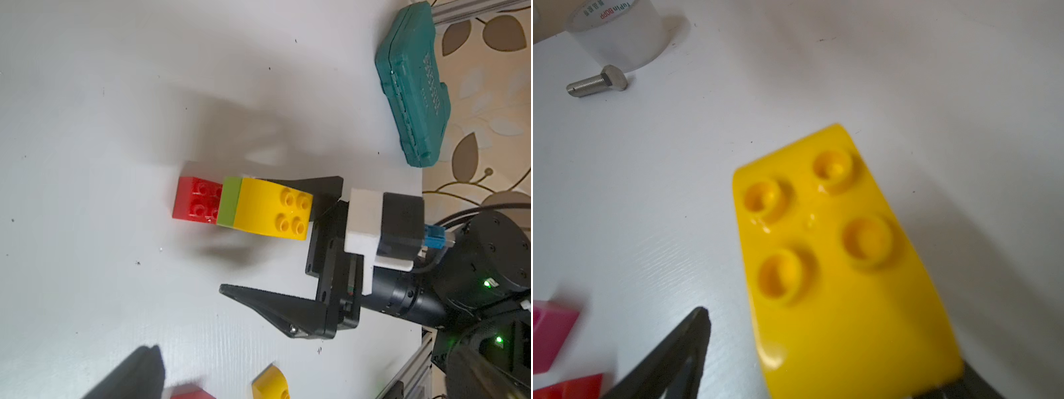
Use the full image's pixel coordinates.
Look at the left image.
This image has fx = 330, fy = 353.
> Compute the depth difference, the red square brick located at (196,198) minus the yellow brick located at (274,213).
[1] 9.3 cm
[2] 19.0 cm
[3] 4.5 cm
3
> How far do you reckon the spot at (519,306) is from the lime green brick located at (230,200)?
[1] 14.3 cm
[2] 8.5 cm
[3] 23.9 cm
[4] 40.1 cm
3
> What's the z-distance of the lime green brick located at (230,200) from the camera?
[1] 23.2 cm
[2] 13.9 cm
1
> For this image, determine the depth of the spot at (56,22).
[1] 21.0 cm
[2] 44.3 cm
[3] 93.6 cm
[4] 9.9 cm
1
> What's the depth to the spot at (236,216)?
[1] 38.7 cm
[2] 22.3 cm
2
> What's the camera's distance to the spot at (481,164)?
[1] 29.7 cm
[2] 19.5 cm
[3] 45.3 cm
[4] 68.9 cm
4
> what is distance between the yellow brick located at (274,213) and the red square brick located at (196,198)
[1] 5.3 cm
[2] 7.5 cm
2
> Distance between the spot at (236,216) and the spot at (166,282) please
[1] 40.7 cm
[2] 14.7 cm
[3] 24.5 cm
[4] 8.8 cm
4
